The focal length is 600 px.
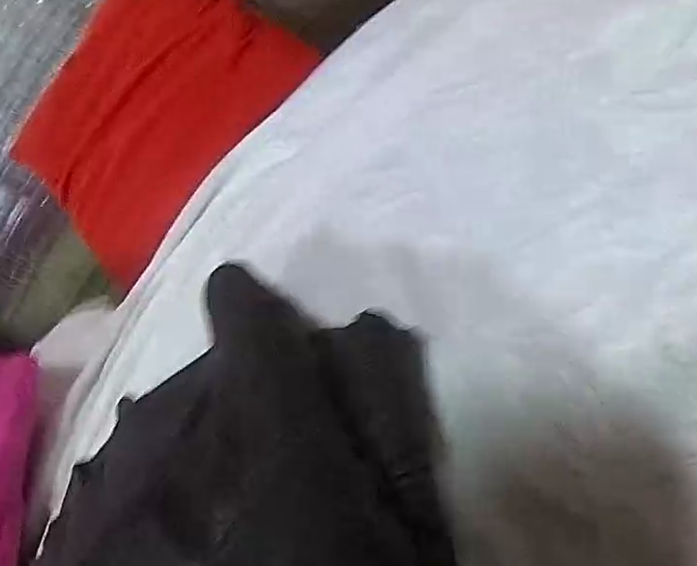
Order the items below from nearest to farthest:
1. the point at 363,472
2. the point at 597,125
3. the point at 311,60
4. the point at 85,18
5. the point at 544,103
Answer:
the point at 363,472
the point at 597,125
the point at 544,103
the point at 311,60
the point at 85,18

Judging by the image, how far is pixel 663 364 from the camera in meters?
0.156

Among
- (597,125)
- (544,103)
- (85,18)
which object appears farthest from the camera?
(85,18)

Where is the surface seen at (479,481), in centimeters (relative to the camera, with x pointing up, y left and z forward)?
(-6.4, -4.2, 18.2)

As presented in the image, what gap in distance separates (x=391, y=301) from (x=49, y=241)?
888 mm

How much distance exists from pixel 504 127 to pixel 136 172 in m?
0.558

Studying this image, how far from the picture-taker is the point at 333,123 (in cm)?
44.8

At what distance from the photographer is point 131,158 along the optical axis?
0.724m

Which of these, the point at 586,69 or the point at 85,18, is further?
the point at 85,18

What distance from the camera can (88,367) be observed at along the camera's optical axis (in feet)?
1.947

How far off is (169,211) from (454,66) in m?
0.435

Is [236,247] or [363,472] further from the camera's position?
[236,247]

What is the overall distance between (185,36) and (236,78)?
4.24 inches

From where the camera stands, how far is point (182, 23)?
0.695 m

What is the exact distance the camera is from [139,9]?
713 millimetres

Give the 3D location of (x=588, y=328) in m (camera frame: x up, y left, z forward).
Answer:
(-0.012, -0.078, 0.183)

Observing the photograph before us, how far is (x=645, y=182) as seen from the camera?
0.199m

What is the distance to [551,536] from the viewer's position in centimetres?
15.1

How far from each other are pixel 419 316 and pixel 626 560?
0.451 ft

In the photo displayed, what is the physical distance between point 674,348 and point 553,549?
0.228 feet

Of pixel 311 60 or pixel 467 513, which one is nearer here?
pixel 467 513

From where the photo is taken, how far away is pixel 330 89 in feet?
1.682

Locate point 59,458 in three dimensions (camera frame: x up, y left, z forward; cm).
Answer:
(-16.6, 31.1, 56.1)
